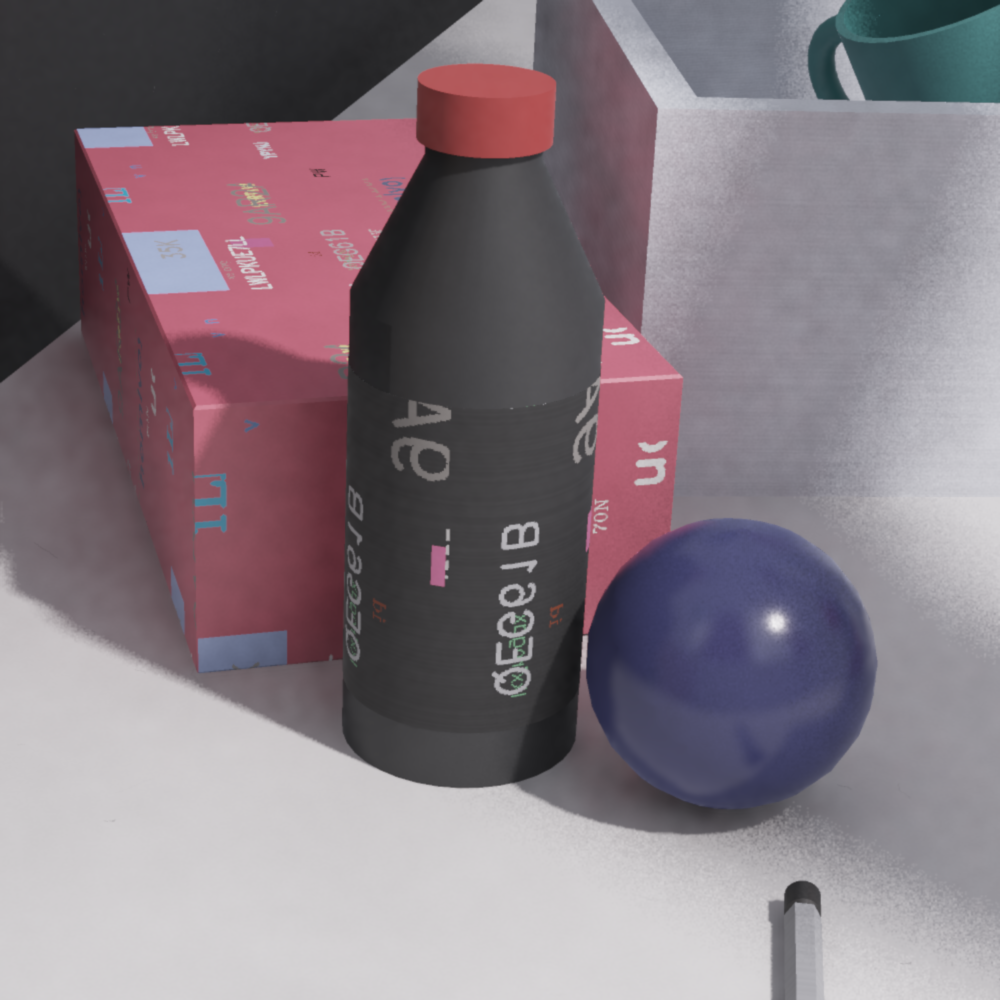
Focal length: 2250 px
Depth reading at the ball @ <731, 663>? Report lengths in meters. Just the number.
0.485

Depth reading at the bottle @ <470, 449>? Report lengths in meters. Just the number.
0.491

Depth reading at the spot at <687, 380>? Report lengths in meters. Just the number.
0.669

